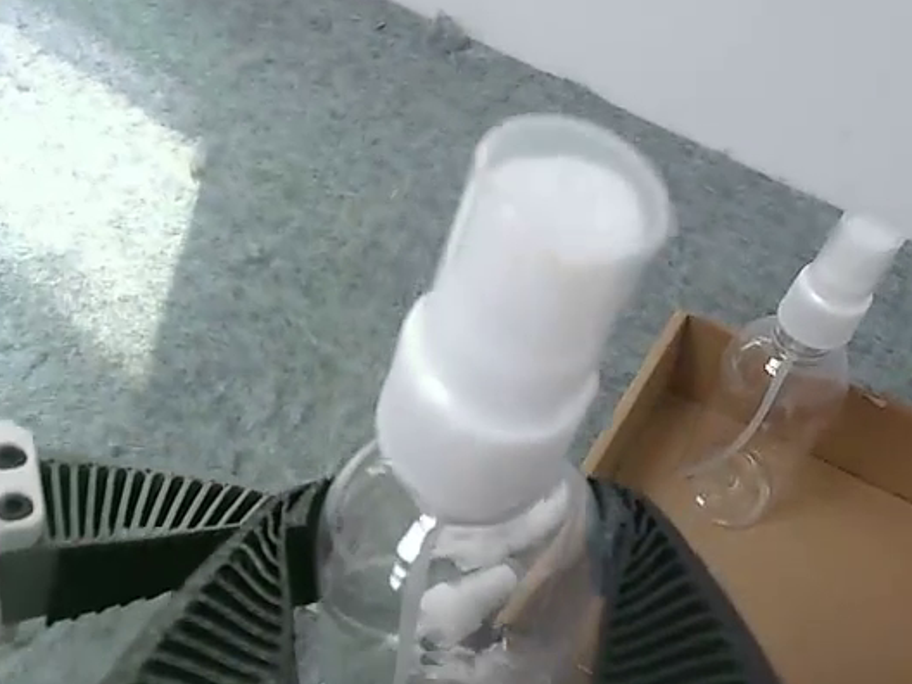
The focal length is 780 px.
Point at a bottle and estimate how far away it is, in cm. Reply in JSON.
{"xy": [779, 391], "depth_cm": 25.4}
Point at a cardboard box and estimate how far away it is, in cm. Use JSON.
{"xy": [880, 588], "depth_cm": 30.1}
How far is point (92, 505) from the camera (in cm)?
13.6
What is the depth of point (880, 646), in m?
0.29
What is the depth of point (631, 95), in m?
0.48
